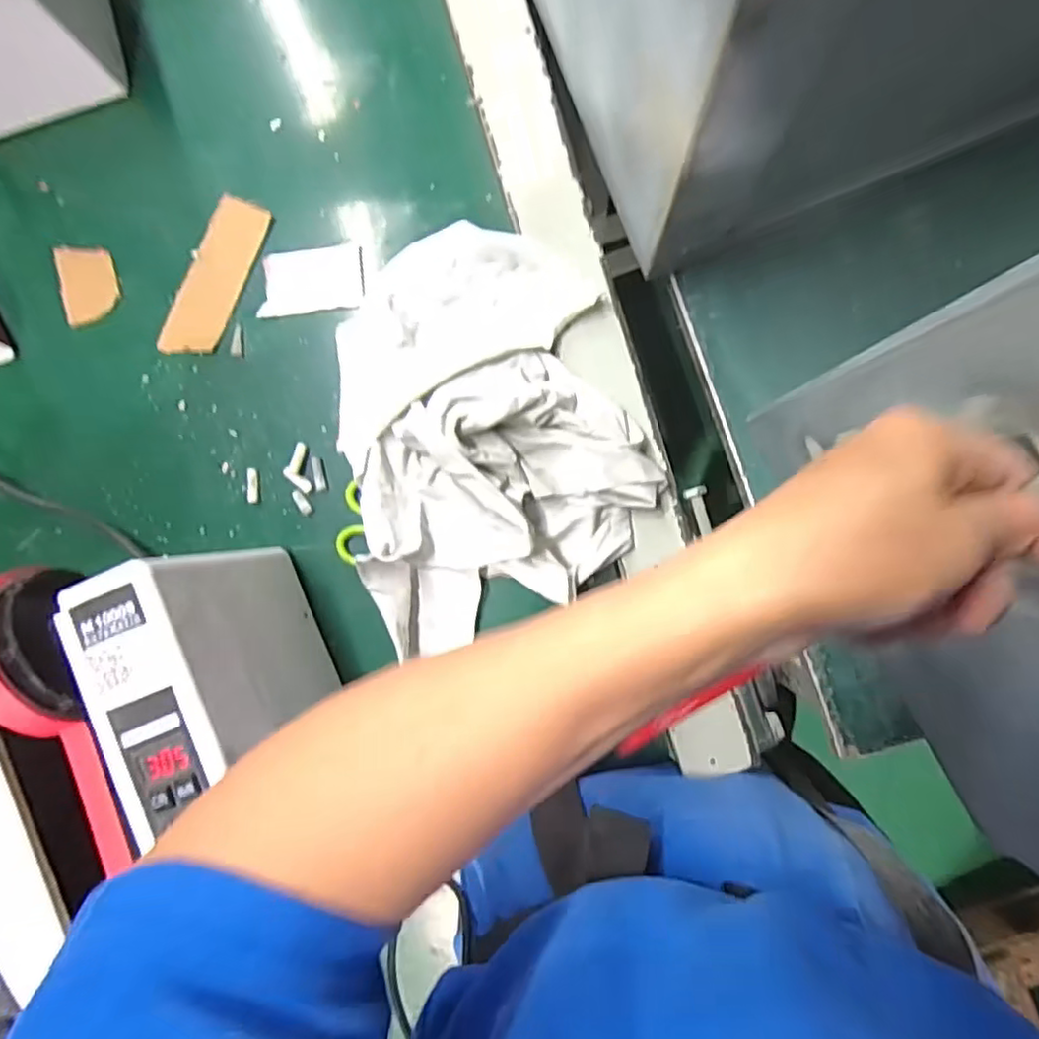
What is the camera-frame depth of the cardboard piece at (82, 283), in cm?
46.0
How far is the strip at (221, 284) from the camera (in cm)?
45.0
